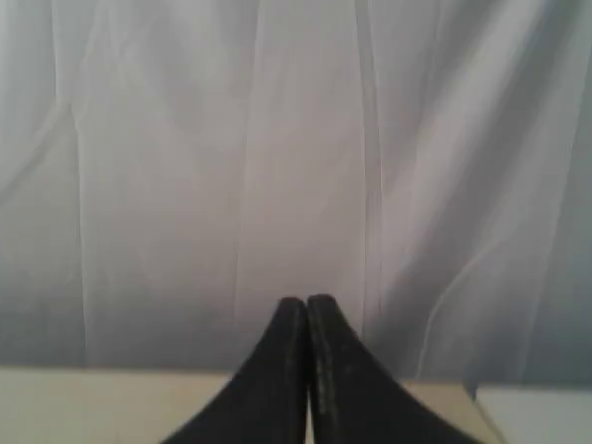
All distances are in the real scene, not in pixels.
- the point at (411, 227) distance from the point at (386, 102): 219 millimetres
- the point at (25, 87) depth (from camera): 720 millimetres
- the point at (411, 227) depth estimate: 837 millimetres
